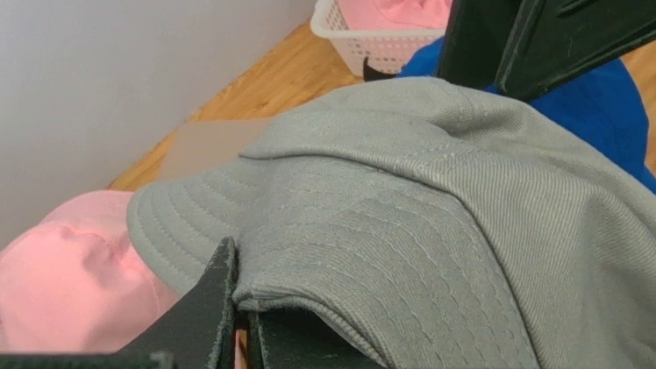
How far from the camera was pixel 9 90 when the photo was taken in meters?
0.630

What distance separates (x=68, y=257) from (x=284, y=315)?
335mm

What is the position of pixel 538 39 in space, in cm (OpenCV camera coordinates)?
(7.4, -5.2, 21.6)

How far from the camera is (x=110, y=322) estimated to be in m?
0.370

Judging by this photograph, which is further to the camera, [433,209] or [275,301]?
[433,209]

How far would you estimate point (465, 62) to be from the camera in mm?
286

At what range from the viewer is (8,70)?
2.035 feet

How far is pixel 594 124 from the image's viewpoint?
0.395m

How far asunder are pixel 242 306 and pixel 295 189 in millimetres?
46

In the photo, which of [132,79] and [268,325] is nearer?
[268,325]

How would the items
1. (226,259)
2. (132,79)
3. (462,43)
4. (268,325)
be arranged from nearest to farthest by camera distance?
1. (268,325)
2. (226,259)
3. (462,43)
4. (132,79)

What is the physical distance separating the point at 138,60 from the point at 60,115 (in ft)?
0.427

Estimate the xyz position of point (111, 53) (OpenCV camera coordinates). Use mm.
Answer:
(-284, -173, 713)

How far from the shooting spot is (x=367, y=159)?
0.463 feet

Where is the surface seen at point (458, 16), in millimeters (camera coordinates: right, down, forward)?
(61, -81, 285)

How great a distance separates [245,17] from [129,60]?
205mm

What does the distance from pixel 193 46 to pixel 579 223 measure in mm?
739

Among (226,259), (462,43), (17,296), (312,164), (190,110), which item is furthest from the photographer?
(190,110)

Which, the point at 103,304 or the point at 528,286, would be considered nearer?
the point at 528,286

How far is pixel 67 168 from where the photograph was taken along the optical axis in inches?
28.86

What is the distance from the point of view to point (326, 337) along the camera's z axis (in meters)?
0.088

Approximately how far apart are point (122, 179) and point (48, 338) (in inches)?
18.36

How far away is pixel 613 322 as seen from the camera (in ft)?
0.539
